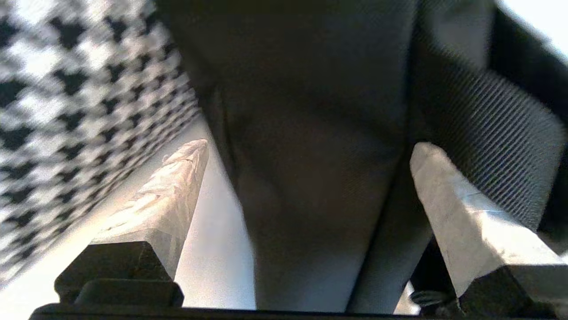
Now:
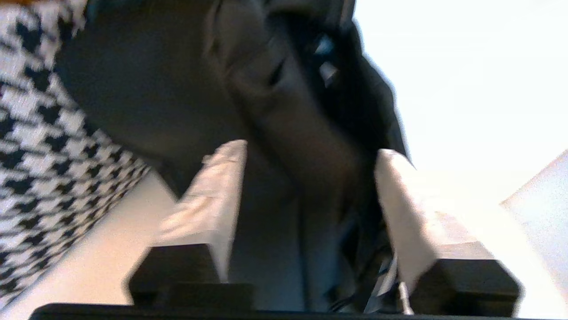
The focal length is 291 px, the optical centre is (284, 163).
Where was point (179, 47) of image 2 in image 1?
out of view
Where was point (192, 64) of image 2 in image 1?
out of view
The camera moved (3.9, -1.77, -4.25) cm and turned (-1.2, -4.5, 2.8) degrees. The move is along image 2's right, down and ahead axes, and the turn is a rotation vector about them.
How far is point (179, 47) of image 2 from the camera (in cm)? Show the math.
In image 1: out of view, so can't triangulate
Depth by eye ≈ 11.0 cm
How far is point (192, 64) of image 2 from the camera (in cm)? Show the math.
In image 1: out of view, so can't triangulate
Depth by eye ≈ 11.1 cm
